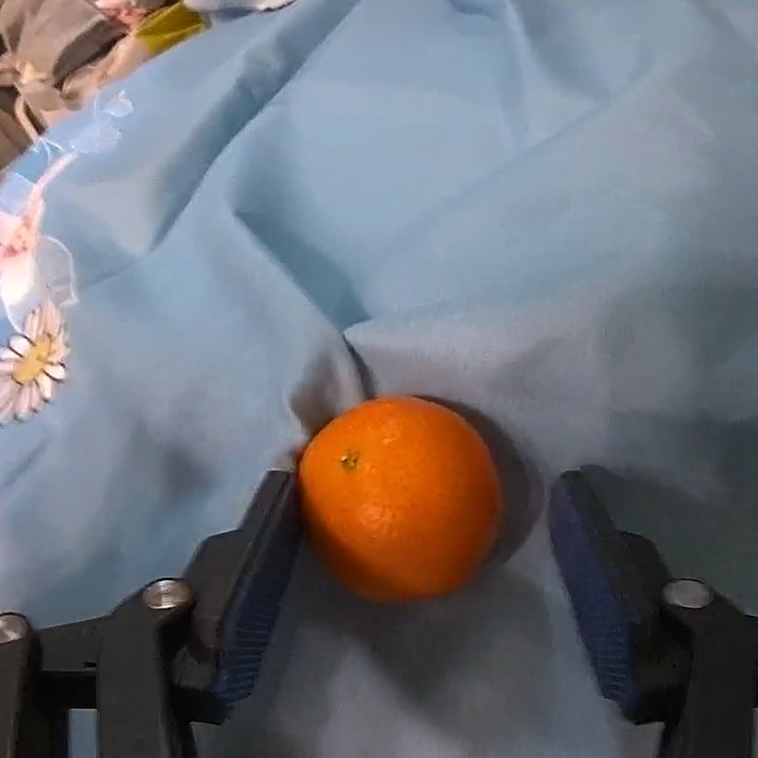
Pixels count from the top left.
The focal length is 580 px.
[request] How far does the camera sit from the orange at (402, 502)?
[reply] I'd estimate 4.1 in.
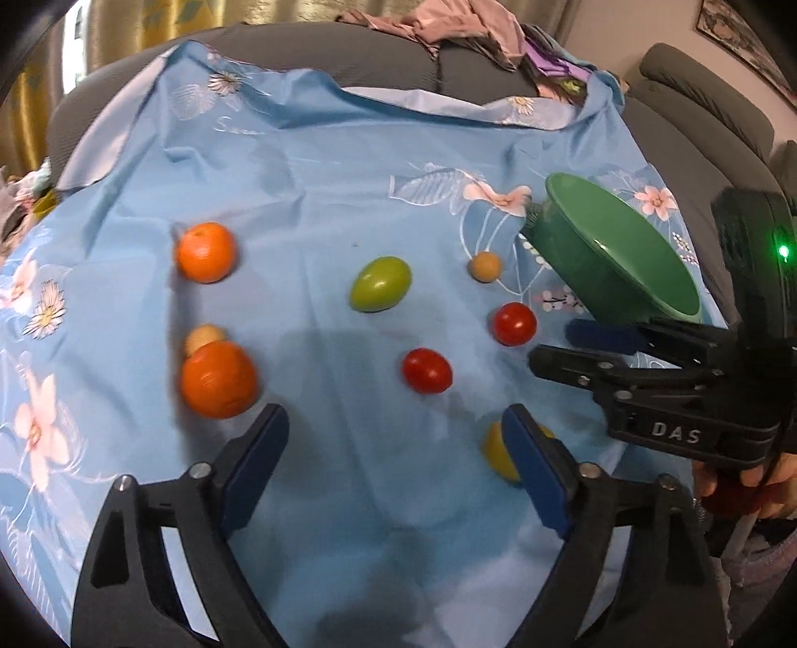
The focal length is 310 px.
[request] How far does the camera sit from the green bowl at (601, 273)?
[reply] I'd estimate 7.3 in.
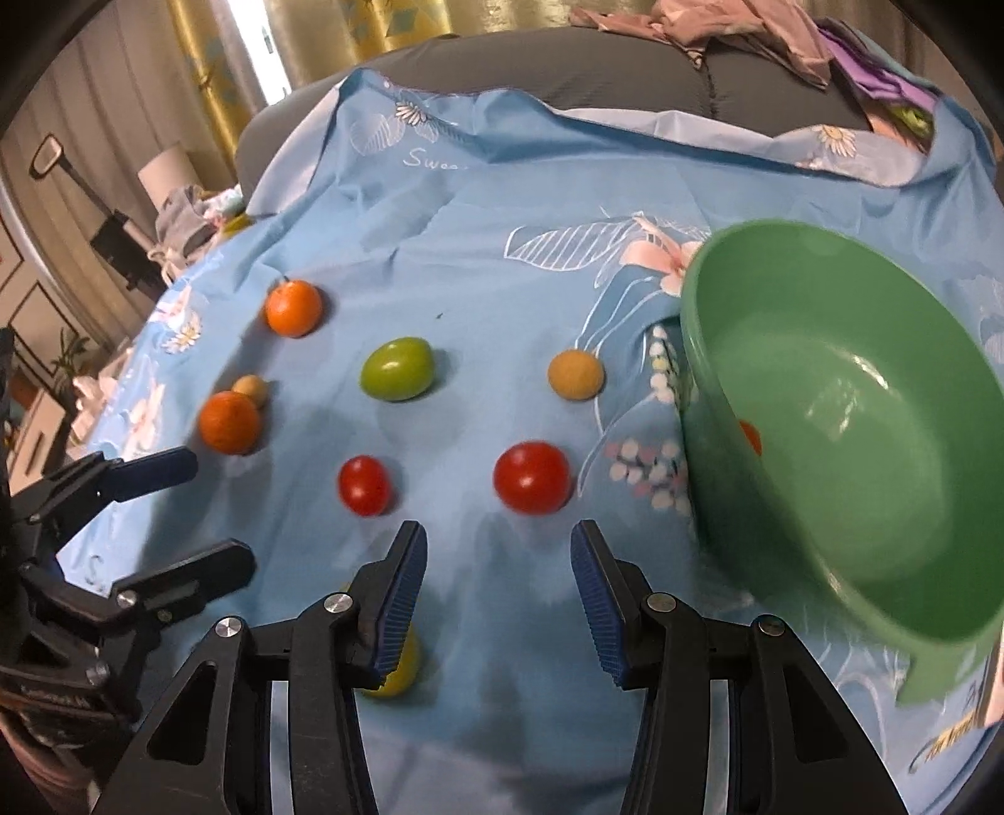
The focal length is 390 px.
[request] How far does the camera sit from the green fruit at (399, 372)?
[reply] I'd estimate 7.6 in.
